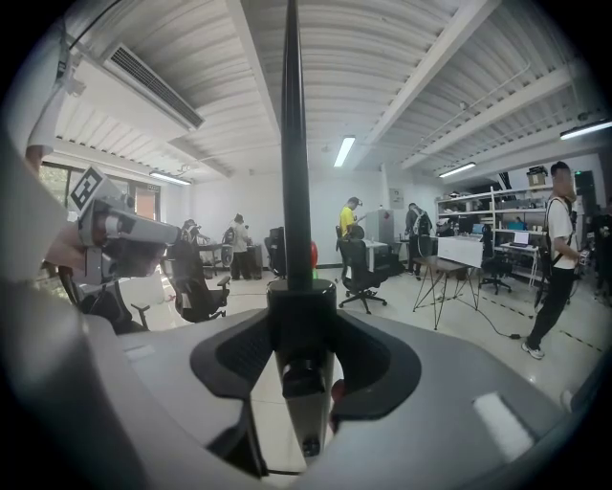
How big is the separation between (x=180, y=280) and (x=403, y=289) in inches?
121.68

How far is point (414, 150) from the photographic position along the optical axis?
2517 millimetres

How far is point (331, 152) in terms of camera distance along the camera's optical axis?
9.396ft

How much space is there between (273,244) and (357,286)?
4.688 feet

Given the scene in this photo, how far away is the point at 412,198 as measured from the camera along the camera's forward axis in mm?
3461

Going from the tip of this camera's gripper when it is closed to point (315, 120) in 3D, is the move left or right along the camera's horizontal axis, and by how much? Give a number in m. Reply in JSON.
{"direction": "right", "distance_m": 0.129}

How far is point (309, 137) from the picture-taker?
2310 millimetres

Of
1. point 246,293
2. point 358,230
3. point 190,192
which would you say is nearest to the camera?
point 358,230

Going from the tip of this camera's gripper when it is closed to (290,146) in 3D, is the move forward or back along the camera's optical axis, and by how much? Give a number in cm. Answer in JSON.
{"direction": "back", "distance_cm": 2.1}

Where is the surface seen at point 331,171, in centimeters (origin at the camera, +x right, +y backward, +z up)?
(61.9, -349.2, 175.5)

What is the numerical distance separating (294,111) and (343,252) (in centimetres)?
190.5

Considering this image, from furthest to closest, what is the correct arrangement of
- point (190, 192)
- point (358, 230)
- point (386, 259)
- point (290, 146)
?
1. point (190, 192)
2. point (386, 259)
3. point (358, 230)
4. point (290, 146)

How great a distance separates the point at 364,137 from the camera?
7.588 ft

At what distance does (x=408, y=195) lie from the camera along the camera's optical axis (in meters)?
3.452

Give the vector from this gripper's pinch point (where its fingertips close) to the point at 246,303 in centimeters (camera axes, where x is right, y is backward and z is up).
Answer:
(-96.0, -199.4, -95.7)

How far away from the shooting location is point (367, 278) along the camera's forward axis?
165.3 cm

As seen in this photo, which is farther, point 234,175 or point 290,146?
point 234,175

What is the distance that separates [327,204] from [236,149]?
2.368 metres

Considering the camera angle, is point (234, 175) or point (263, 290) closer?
point (263, 290)

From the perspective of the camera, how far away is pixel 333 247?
11.866 ft

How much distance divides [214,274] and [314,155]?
3749 millimetres

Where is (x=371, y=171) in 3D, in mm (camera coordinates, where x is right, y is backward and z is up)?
(1751, -3554, 1865)

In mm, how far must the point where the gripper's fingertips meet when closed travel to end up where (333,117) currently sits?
2587

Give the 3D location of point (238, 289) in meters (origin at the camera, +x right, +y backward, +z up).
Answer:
(-1.347, -2.619, -0.968)

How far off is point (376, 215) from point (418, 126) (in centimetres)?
201.0

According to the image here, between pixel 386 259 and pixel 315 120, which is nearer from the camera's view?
pixel 315 120

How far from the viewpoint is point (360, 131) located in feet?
7.042
